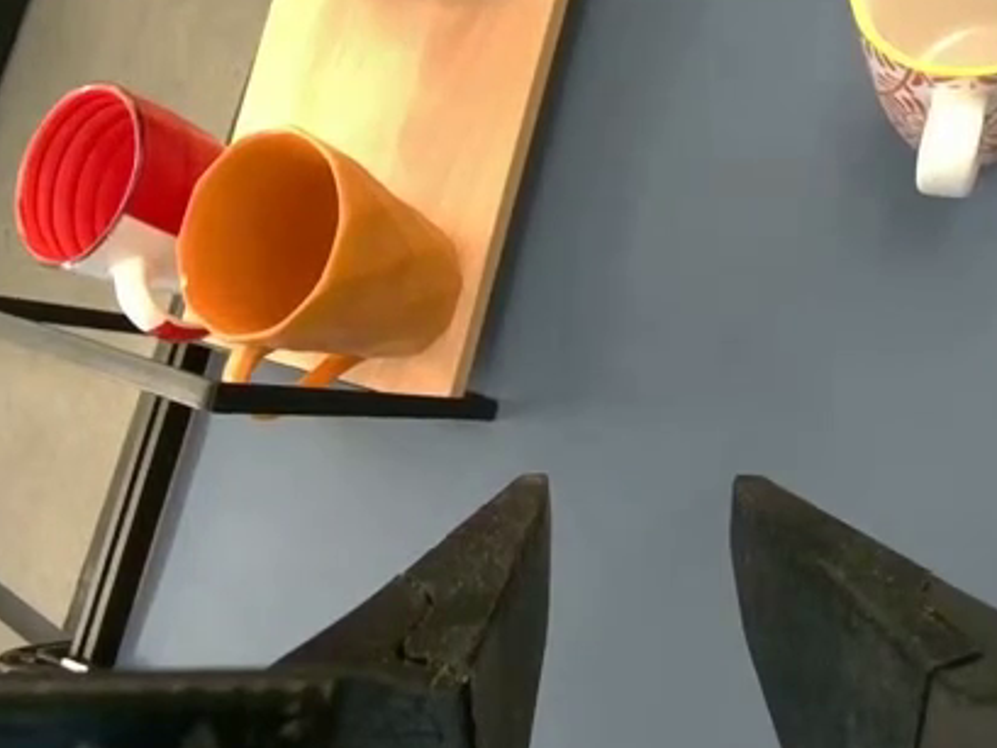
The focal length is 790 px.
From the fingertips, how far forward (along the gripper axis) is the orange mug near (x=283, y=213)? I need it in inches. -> Estimated 10.0 inches.
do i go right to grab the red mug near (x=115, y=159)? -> no
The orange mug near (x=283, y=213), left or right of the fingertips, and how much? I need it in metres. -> 0.137 metres left, approximately.
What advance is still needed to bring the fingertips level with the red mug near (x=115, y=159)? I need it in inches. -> Roughly 11.3 inches ahead of the tips.
